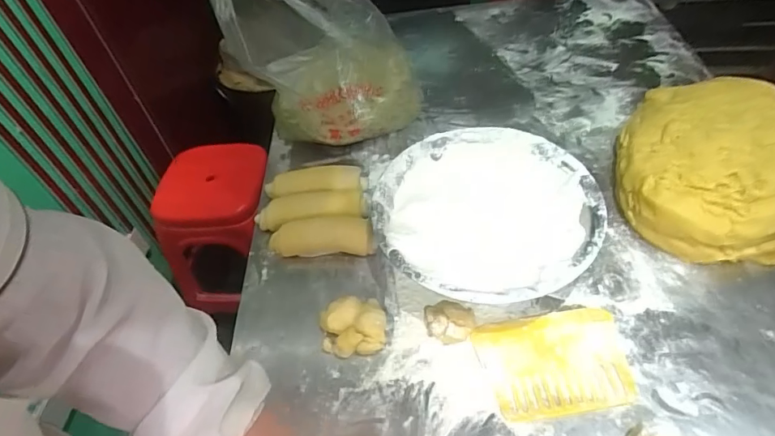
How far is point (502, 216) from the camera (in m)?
0.575
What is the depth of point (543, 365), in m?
0.521
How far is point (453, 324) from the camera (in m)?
0.542
